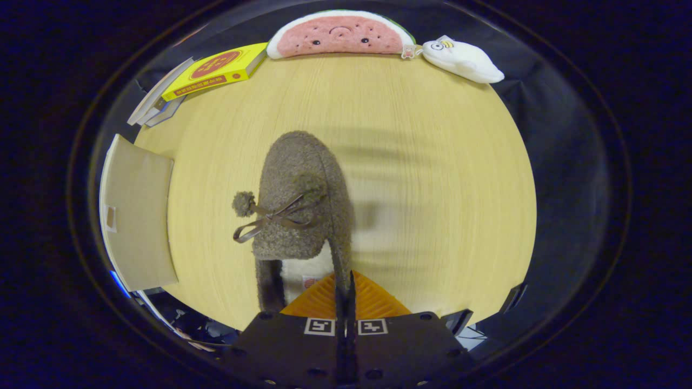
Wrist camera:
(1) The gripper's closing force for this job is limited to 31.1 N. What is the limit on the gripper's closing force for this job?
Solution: The closing force is limited to 31.1 N.
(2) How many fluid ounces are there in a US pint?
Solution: 16 US fluid ounces
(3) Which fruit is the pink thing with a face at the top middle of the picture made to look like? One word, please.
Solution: Watermelon
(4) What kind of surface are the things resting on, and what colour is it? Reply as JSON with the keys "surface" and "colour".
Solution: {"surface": "wooden table", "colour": "light yellowish brown"}
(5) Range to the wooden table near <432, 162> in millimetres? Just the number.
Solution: 210
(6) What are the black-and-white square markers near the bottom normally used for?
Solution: They are normally used to help a camera track position and orientation.
